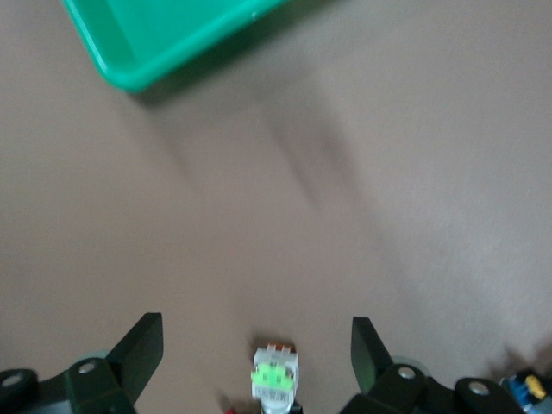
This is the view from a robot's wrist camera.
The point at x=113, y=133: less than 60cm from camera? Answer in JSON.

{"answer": true}

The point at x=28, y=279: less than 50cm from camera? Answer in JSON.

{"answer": true}

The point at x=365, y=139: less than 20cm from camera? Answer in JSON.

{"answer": false}

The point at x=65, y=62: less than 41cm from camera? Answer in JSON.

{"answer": true}

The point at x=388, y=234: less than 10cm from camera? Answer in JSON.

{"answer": false}

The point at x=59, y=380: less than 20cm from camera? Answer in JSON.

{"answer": true}

